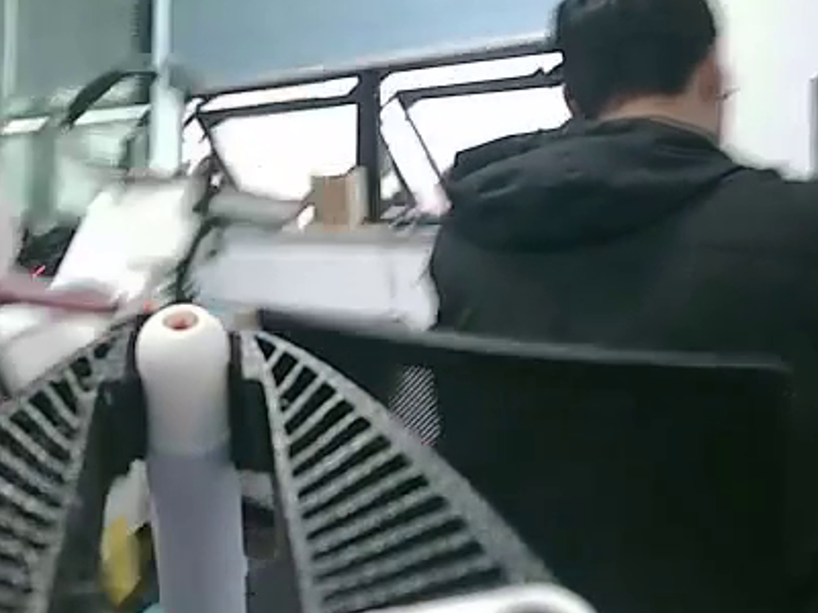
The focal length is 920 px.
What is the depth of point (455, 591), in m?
0.082
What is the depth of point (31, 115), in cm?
334.8
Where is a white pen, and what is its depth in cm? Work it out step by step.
Location: (187, 487)
Edge pixels: (149, 504), (239, 495)
Size in the image = √((239 − 149)² + (504 − 495)²) = 90 px
Actual size ≈ 1.3 cm
Depth = focal length × actual size ÷ size in the image = 920 × 1.3 ÷ 90 = 13.3 cm
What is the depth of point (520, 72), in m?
2.372
